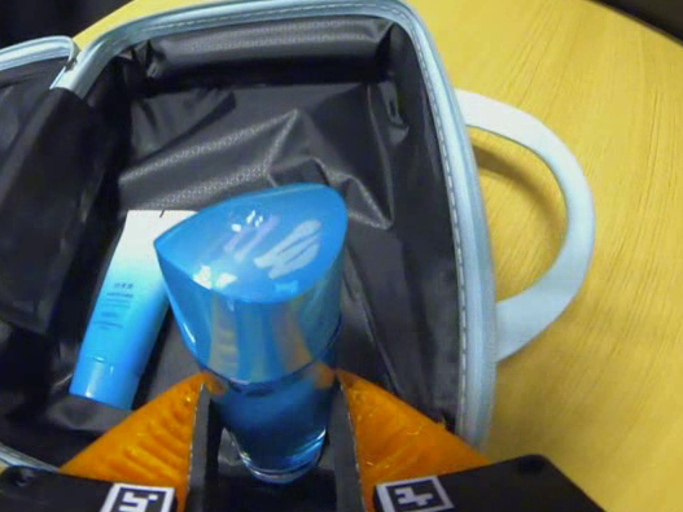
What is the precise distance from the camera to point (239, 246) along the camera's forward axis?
0.080 m

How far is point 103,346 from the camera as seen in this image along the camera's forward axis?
0.574ft

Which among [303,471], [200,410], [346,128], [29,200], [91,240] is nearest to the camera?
[200,410]

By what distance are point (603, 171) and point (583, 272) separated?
0.141 m

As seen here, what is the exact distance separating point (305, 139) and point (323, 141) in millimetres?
12

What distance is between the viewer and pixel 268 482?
0.488 feet

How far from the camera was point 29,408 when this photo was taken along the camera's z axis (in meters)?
0.156

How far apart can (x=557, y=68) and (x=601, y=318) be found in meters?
0.245

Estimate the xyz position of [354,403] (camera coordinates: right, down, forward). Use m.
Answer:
(0.006, 0.053, 0.124)

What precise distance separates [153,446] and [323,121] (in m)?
0.219

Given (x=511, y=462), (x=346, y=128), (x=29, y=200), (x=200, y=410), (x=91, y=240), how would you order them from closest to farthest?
(x=511, y=462) < (x=200, y=410) < (x=29, y=200) < (x=91, y=240) < (x=346, y=128)

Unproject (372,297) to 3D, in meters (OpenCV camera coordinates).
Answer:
(0.015, 0.023, 0.199)

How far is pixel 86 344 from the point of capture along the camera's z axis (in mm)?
176

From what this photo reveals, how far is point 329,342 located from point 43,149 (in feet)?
0.649

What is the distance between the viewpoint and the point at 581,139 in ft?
0.876

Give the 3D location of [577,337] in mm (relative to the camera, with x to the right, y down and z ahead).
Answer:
(137, 57, 209)

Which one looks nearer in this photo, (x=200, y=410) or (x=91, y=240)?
(x=200, y=410)

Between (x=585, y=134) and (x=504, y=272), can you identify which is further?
(x=585, y=134)

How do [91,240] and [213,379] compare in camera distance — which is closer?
[213,379]

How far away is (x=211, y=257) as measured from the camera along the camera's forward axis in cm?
7.8

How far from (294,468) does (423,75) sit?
8.40 inches

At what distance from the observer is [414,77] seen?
206 mm

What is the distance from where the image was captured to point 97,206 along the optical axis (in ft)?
0.702
